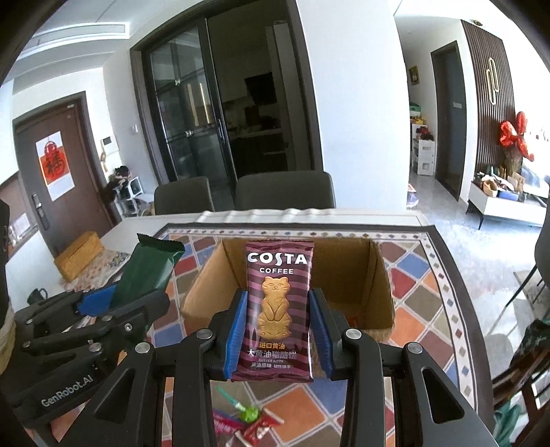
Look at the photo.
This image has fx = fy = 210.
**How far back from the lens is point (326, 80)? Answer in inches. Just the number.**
39.3

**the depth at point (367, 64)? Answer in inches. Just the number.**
33.9

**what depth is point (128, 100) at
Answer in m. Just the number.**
1.347

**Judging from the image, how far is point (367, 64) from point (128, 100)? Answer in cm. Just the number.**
207.1

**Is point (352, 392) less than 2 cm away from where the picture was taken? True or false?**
false

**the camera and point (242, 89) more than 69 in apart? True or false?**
true

